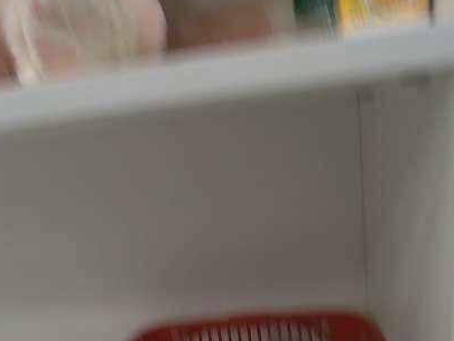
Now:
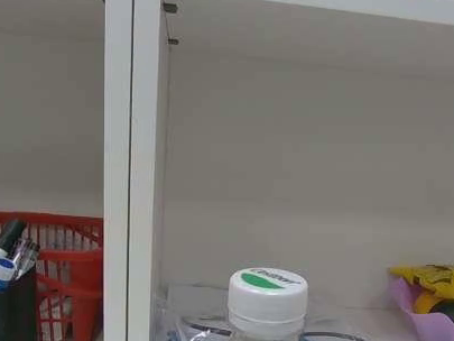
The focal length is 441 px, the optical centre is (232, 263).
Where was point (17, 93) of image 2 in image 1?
[221, 183]
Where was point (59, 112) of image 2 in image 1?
[270, 195]
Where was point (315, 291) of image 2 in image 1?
out of view
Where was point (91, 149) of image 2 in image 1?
[310, 231]
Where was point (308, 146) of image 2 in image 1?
out of view
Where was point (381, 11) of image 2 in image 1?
out of view
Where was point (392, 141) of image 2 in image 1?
out of view
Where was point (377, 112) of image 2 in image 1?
out of view
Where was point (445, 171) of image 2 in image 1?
out of view
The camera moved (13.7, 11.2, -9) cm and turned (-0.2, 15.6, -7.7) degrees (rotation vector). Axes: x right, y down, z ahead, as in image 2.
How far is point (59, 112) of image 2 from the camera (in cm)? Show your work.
Same point in image 1: (270, 195)
Lens distortion: small
With the camera's turn undone = (270, 195) rotated by (0.2, -15.6, 7.7) degrees = (158, 190)
Shift in x = 158 - 59 = 99 px
Pixels from centre = 158 - 232 = -74 px
Depth = (focal length × move right - pixels from centre × move ahead) / shift = (441 × 13.7 - (-74) × (-9)) / 99 = (6041.7 - 666) / 99 = 5375.7 / 99 = 54.3 cm
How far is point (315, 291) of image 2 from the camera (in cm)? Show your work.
Same point in image 1: out of view, so can't triangulate
Depth ≈ 64.1 cm
